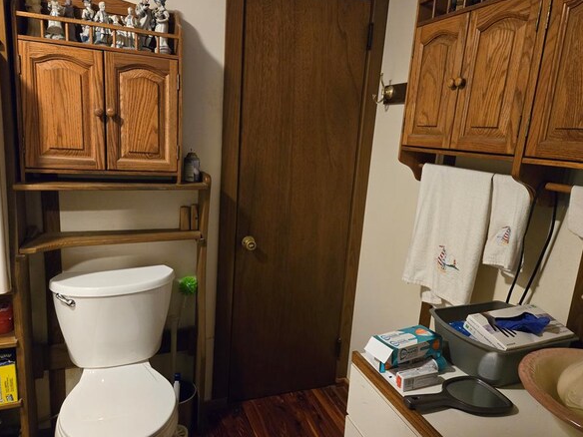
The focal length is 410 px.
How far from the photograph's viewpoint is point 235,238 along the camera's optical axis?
1.99m

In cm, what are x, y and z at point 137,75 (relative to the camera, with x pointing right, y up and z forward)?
(-56, 52, 147)

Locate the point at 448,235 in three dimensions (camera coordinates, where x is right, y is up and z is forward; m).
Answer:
(0.54, -0.06, 1.39)

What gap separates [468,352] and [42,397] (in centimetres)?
181

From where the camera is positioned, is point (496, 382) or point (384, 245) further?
point (384, 245)

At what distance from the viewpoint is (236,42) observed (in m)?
1.78

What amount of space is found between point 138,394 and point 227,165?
1.01 metres

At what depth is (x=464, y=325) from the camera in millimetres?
1179

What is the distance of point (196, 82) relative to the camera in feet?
5.80

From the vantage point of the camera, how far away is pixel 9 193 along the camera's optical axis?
4.64 ft

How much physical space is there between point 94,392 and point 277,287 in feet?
3.12

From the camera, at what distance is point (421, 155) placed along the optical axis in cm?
160

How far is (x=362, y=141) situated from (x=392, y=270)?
68 centimetres

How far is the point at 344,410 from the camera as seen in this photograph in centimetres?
220

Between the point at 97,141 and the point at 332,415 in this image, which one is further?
the point at 332,415

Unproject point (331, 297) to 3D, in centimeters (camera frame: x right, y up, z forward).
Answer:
(23, -45, 229)

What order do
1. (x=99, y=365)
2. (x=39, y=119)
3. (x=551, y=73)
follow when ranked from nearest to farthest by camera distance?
1. (x=551, y=73)
2. (x=39, y=119)
3. (x=99, y=365)

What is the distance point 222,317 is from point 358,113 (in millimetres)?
1252

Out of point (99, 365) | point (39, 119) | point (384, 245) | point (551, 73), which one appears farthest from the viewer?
point (384, 245)

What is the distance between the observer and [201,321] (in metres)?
1.87

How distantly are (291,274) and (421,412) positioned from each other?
1233 millimetres

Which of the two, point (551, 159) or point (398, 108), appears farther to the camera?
point (398, 108)

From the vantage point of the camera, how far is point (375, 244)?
6.87 ft
